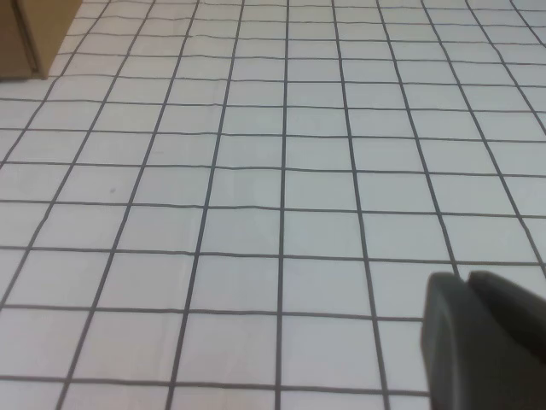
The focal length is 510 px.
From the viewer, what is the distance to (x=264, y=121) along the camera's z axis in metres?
0.390

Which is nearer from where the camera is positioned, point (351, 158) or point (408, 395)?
point (408, 395)

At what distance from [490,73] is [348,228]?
232 mm

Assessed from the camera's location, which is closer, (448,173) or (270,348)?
(270,348)

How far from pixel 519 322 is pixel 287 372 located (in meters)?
0.176

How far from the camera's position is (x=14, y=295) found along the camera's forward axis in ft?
0.892

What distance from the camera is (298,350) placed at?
247 mm

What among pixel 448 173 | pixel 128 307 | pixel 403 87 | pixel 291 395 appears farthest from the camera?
pixel 403 87

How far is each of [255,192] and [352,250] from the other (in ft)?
0.248

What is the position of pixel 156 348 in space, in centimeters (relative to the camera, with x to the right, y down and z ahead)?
(-5.3, 6.6, 24.8)

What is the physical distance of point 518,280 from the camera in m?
0.278

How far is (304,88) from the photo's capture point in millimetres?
425

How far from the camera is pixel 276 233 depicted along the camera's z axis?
30.4 centimetres

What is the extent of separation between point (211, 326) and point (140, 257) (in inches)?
2.49

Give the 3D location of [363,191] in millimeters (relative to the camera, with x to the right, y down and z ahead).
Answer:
(63, -12, 331)

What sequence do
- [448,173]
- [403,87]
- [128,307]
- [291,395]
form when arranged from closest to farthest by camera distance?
[291,395], [128,307], [448,173], [403,87]

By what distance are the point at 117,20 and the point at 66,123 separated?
0.603ft

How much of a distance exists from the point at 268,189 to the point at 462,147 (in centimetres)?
14.4

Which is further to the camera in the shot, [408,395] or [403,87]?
[403,87]

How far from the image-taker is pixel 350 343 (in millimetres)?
250

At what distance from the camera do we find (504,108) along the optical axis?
0.402m

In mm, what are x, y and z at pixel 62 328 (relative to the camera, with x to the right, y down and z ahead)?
(-101, 58, 257)

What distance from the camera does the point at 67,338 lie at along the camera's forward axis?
25.3 centimetres
